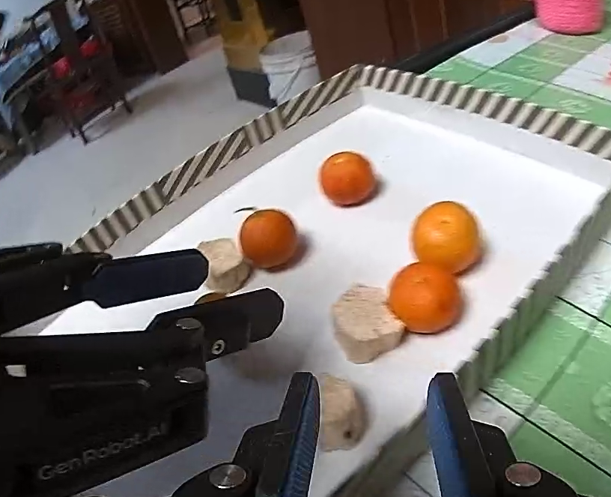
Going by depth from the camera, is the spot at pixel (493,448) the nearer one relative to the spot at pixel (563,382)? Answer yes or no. Yes.
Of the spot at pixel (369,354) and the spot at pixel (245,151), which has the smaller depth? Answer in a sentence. Between the spot at pixel (245,151) and the spot at pixel (369,354), the nearer to the camera turns out to be the spot at pixel (369,354).
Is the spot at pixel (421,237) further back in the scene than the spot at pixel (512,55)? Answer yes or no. No.
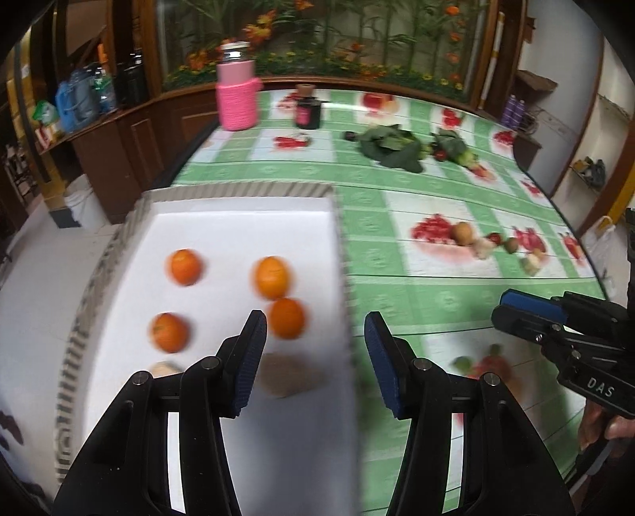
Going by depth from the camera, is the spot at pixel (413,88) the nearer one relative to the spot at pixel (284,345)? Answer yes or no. No.
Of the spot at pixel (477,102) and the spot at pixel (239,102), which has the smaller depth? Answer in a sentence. Between the spot at pixel (239,102) and the spot at pixel (477,102), the nearer to the camera turns out to be the spot at pixel (239,102).
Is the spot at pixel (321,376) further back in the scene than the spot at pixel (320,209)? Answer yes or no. No.
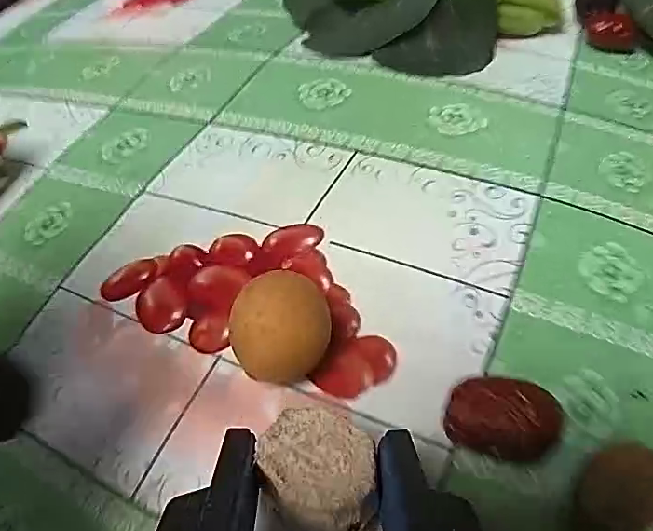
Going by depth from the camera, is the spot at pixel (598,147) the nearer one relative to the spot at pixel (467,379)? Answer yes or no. No.
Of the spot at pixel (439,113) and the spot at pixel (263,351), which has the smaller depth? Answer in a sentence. Between the spot at pixel (263,351) and the spot at pixel (439,113), the nearer to the camera turns out to be the spot at pixel (263,351).
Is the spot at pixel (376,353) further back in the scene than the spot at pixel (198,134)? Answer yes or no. No.
